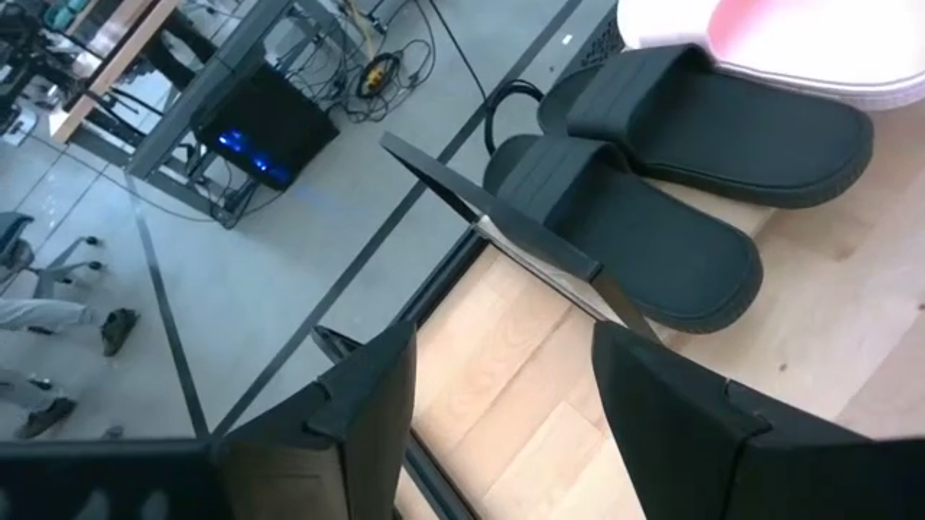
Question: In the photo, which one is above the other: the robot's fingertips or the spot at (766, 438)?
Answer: the robot's fingertips

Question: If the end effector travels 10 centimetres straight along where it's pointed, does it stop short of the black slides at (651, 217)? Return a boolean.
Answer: true

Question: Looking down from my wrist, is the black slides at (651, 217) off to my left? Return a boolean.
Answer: false

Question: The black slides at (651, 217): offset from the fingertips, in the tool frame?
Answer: 11.7 centimetres right, 2.4 centimetres down and 21.9 centimetres forward

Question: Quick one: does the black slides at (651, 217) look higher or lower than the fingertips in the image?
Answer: higher

